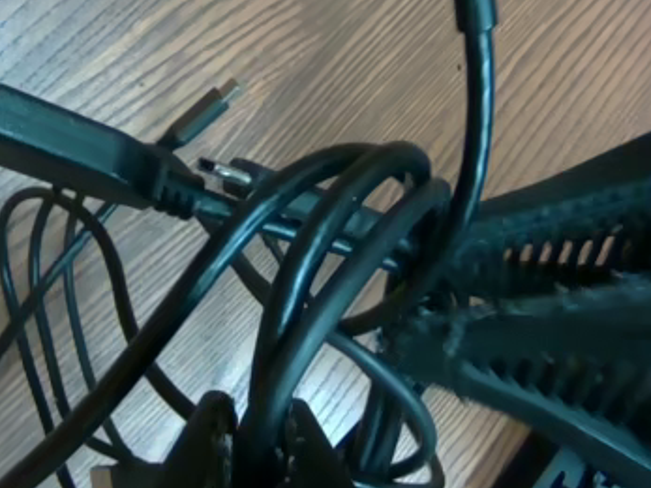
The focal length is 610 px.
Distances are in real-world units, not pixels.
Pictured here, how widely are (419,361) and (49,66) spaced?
0.778 ft

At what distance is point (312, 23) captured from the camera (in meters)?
0.345

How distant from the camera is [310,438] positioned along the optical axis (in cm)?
7.8

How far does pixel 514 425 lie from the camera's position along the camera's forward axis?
433 mm

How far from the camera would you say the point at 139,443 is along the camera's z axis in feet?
1.022

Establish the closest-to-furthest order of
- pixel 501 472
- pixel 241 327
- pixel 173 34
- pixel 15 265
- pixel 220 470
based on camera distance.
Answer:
pixel 220 470
pixel 15 265
pixel 173 34
pixel 241 327
pixel 501 472

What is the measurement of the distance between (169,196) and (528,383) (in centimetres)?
8.5

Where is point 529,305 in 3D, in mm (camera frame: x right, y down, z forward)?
(38, 11, 120)

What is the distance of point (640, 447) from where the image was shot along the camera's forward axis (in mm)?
134

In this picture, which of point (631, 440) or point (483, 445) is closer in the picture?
point (631, 440)

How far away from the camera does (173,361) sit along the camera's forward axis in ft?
1.042

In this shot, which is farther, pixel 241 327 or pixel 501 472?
pixel 501 472

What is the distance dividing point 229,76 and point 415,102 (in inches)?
4.82

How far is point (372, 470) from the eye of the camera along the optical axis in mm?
128

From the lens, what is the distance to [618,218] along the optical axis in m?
0.137

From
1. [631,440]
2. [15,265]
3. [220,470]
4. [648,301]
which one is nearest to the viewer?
[220,470]

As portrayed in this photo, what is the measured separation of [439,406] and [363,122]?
18.6cm

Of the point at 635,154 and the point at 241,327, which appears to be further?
the point at 241,327

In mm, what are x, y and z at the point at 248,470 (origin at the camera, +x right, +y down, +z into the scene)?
(-10, 30, 83)

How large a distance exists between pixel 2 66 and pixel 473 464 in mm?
368

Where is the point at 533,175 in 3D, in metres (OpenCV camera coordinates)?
(0.142, -0.048, 0.432)

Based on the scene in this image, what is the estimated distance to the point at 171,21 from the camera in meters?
0.306

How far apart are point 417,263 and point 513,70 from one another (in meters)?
0.337
